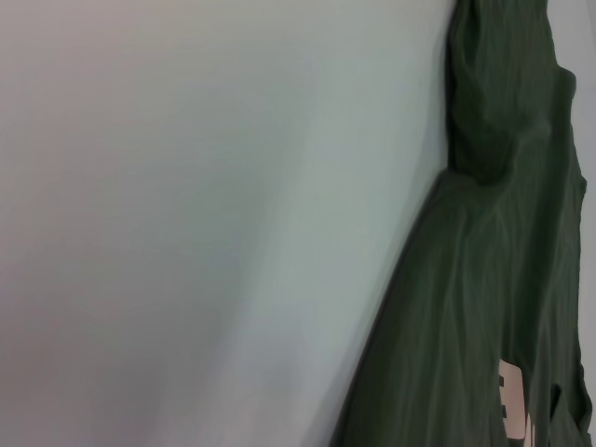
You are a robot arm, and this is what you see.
is the point at (263, 56) nearer to camera compared to the point at (386, 305)
(yes/no)
yes
Distance of the point at (267, 82) from the lens in cm?
18.1 centimetres
The point at (27, 413) vs the point at (561, 228), which is nearer the lens?
the point at (27, 413)
What's the z-distance of the point at (207, 155) from the camera in cm?
15.5 centimetres
How far is the point at (88, 106) from me, looking through this camera in cm?
12.4 centimetres
Calculate the distance from the point at (561, 228) to the point at (267, 82). (Unit: cm)
42.2 centimetres
